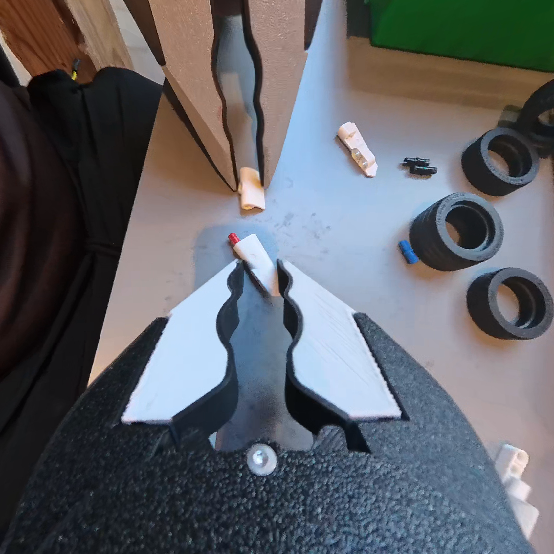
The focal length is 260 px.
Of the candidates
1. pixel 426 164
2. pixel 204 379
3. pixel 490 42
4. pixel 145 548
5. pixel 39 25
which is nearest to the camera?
pixel 145 548

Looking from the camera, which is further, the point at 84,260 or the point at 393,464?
the point at 84,260

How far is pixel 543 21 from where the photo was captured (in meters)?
0.19

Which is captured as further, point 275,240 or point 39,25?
point 39,25

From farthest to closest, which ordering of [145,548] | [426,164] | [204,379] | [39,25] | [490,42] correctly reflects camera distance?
[39,25] → [490,42] → [426,164] → [204,379] → [145,548]

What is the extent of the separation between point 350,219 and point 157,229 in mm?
119

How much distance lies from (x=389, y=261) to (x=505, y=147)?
0.12 m

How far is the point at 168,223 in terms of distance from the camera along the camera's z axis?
6.10 inches

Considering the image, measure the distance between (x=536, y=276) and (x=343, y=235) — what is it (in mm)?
131

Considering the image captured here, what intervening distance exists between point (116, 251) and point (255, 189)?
15.8cm

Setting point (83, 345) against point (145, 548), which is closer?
point (145, 548)

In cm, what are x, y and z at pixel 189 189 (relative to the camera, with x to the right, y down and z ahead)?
(-5.4, -5.3, 16.2)

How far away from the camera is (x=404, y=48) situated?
21.1cm

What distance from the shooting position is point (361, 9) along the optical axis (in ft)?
0.71

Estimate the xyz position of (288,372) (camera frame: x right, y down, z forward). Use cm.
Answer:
(0.3, 2.8, 7.4)

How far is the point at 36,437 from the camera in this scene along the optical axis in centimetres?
18.4

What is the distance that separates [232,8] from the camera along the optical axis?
15.8 centimetres

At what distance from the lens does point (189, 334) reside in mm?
84

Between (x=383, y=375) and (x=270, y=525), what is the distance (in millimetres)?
47

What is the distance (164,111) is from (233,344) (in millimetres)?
154

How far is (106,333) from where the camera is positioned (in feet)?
0.44

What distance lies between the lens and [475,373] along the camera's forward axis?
0.527 ft

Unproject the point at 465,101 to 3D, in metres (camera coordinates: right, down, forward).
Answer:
(0.138, -0.128, 0.211)
